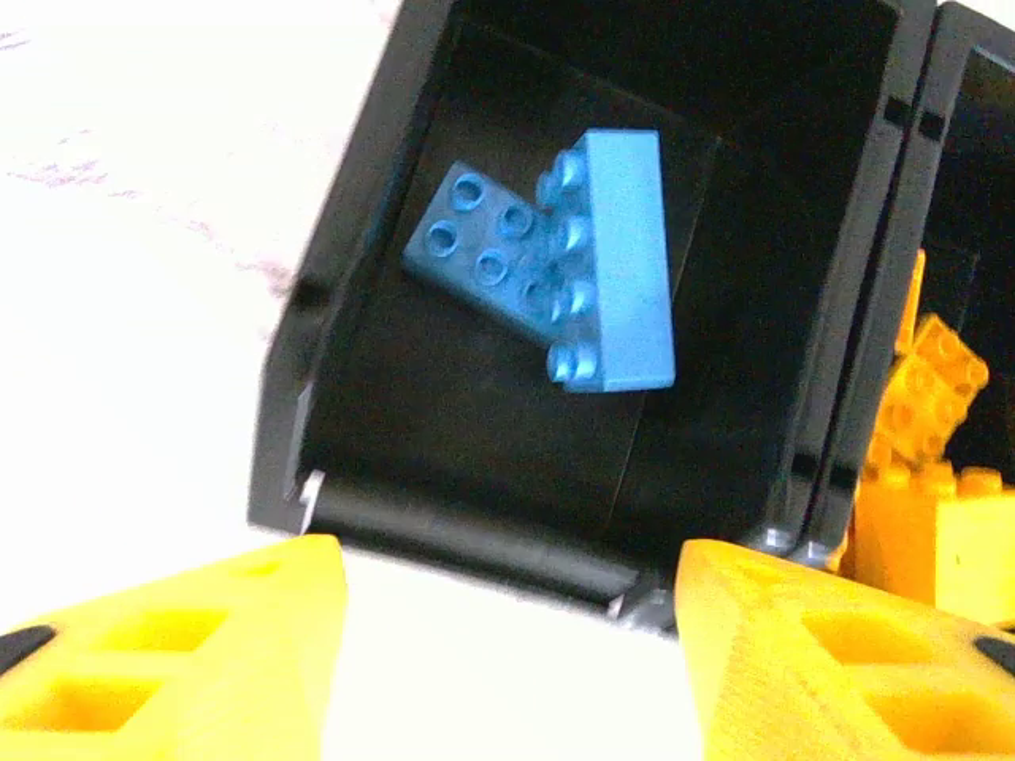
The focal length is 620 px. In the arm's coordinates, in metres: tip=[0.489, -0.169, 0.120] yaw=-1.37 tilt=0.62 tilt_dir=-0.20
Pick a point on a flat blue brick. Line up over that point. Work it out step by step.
Flat blue brick: at (478, 248)
Where the gripper would land: (445, 506)
Gap right in the image ≈ 0.012 m
Gap up in the image ≈ 0.072 m
Image right, in the arm's axes = (cos(yaw), sin(yaw)) = (cos(-1.37), sin(-1.37)) = (0.199, -0.980)
Image up, in the arm's axes = (-sin(yaw), cos(yaw)) = (0.980, 0.199)
Move = gap right * image right + gap up * image up = 0.012 * (0.199, -0.980) + 0.072 * (0.980, 0.199) = (0.073, 0.003) m
Goal = tip + move = (0.489, -0.169) + (0.073, 0.003) = (0.562, -0.166) m
Length of the move = sqrt(0.073^2 + 0.003^2) = 0.073 m
Lined up before the move (within 0.02 m)? 0.073 >= 0.02, so no
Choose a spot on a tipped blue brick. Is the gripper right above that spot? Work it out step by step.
Tipped blue brick: at (617, 262)
Where the gripper would land: (445, 506)
Gap right in the image ≈ 0.039 m
Gap up in the image ≈ 0.061 m
Image right, in the arm's axes = (cos(yaw), sin(yaw)) = (cos(-1.37), sin(-1.37)) = (0.199, -0.980)
Image up, in the arm's axes = (-sin(yaw), cos(yaw)) = (0.980, 0.199)
Move = gap right * image right + gap up * image up = 0.039 * (0.199, -0.980) + 0.061 * (0.980, 0.199) = (0.068, -0.026) m
Goal = tip + move = (0.489, -0.169) + (0.068, -0.026) = (0.557, -0.195) m
Length of the move = sqrt(0.068^2 + (-0.026)^2) = 0.073 m
Lined up (within 0.02 m)? 0.073 >= 0.02, so no
